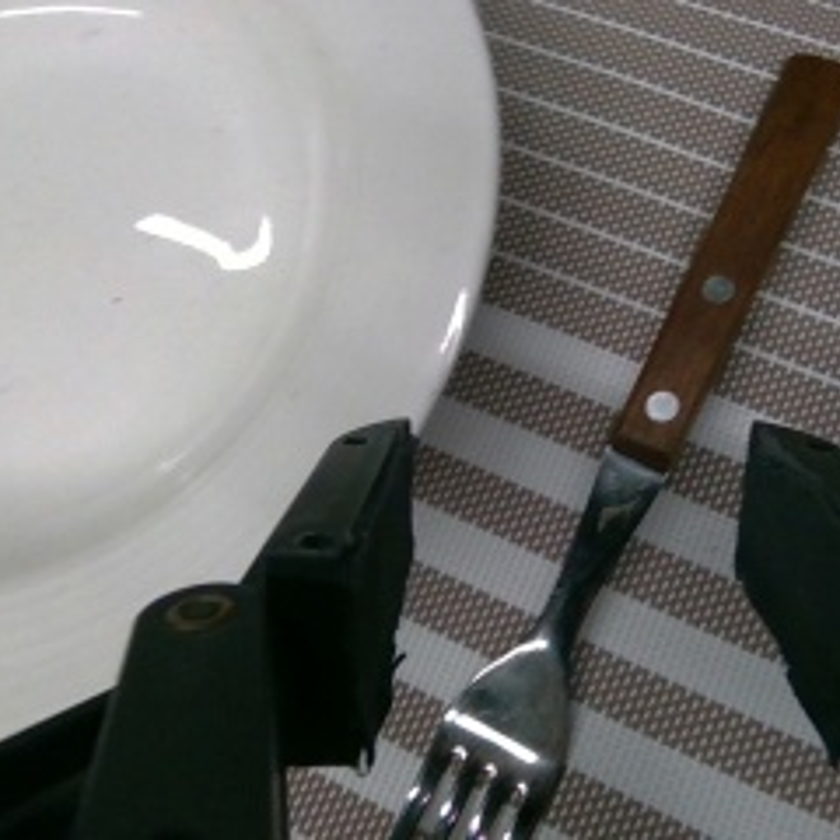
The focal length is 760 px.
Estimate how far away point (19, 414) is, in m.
0.166
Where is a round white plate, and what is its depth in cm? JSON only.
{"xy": [131, 208], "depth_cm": 17.5}
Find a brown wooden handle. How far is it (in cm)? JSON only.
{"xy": [806, 106], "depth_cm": 16.2}
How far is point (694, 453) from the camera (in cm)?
15.7
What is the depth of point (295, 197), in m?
0.165
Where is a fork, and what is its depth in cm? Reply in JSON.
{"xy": [491, 775], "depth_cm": 14.6}
